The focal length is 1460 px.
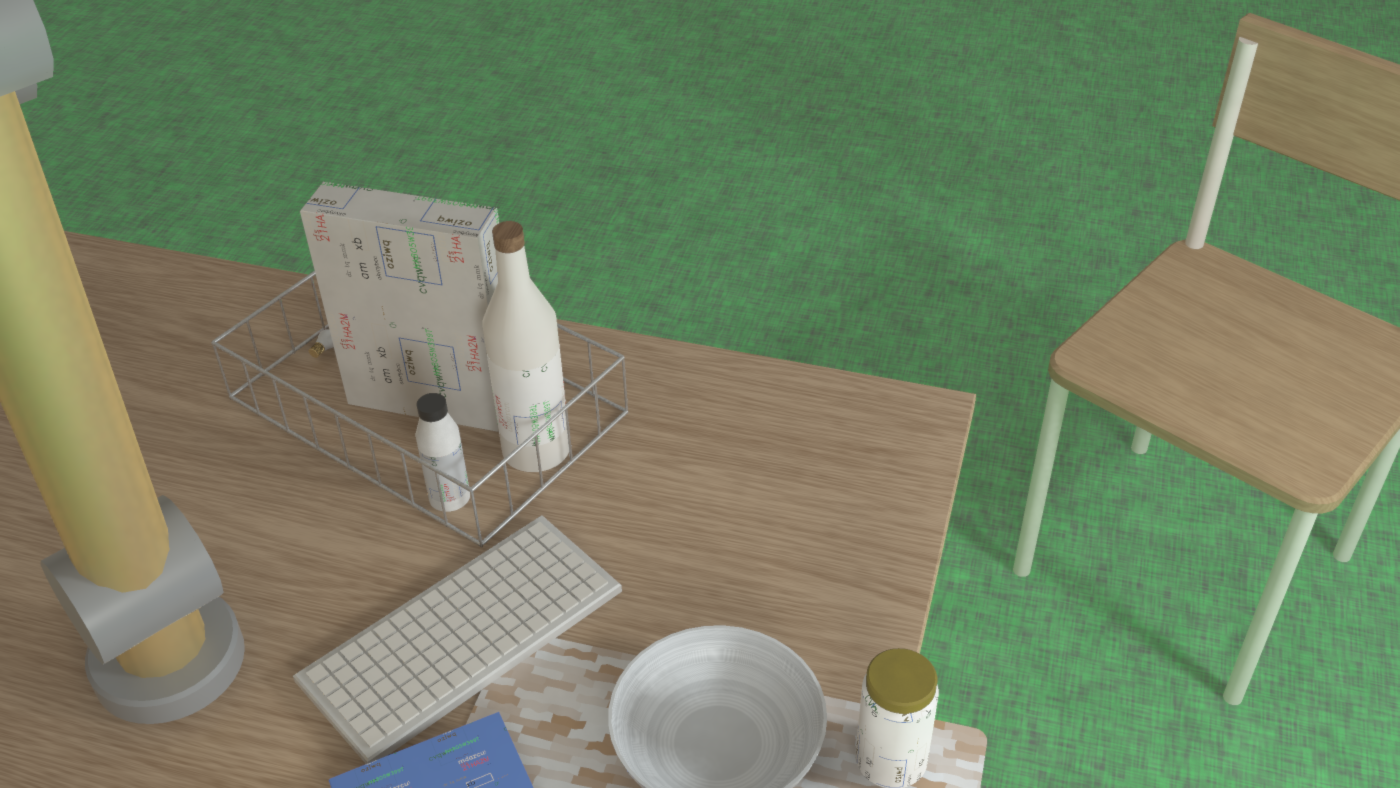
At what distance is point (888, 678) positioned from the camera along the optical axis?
123.2cm

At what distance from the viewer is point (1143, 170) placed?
3254mm

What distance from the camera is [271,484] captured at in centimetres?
159.1

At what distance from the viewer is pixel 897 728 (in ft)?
4.040

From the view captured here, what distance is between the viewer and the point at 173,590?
1.299 metres

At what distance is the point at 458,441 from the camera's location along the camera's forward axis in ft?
4.954

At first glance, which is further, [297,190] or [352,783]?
[297,190]

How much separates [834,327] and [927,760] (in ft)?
5.390

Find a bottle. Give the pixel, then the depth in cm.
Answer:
[441,452], 149.8 cm

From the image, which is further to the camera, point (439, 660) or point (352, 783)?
point (439, 660)

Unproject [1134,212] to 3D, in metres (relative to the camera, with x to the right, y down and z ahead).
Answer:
(0.937, -0.392, 3.139)

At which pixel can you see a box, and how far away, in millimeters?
(406, 297), 1539 millimeters

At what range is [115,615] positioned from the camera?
4.166 ft

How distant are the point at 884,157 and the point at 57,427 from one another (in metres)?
2.445

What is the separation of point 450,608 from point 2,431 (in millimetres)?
615

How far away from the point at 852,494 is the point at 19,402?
83.2 centimetres

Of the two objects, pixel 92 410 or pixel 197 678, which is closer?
pixel 92 410

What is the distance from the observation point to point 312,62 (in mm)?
3657

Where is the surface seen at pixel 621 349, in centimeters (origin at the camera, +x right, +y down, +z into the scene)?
(-9.4, -5.3, 174.6)
